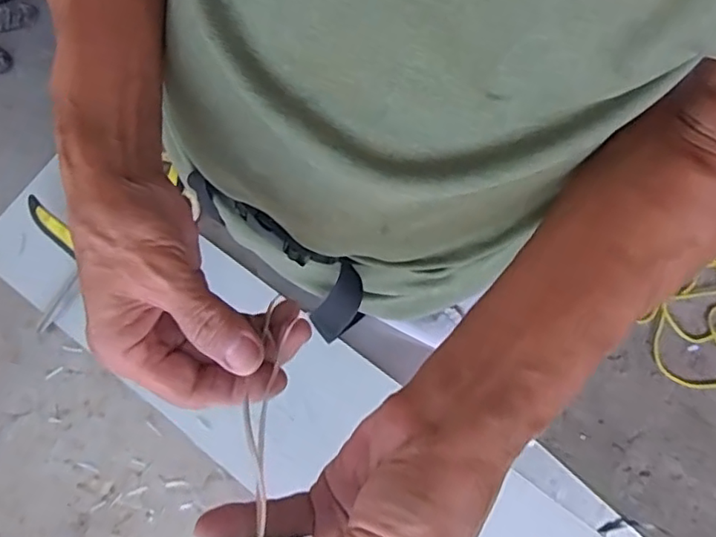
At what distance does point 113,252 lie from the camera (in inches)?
10.08

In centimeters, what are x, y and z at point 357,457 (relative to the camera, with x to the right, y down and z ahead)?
(-0.2, 8.6, 28.4)

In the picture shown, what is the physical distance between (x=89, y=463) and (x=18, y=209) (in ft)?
0.77

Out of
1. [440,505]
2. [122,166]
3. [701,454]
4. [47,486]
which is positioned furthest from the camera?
[701,454]

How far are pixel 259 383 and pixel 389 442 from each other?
0.07 meters

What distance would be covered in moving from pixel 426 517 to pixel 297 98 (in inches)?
7.58

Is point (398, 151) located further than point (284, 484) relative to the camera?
No

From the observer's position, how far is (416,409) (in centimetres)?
27.7

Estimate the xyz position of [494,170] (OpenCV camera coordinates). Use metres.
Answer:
(0.065, -0.049, 0.288)

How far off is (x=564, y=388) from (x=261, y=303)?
0.33 meters

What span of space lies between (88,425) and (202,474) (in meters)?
0.10

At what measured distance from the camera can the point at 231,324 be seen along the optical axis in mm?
270

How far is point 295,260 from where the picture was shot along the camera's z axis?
1.255ft

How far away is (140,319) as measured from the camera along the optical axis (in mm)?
271

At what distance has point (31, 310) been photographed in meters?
0.49

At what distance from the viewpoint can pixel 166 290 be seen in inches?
10.19

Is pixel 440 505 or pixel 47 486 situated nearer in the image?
pixel 440 505

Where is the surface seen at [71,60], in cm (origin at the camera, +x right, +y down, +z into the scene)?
(-15.8, -11.4, 28.8)

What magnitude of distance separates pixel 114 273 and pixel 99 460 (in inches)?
11.49

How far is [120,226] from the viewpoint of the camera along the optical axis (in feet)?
0.85

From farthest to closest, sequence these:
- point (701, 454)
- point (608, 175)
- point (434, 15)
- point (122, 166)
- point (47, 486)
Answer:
point (701, 454) > point (47, 486) > point (608, 175) > point (122, 166) > point (434, 15)

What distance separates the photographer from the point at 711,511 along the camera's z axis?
1.29 meters

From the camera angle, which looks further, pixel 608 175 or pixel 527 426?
pixel 608 175
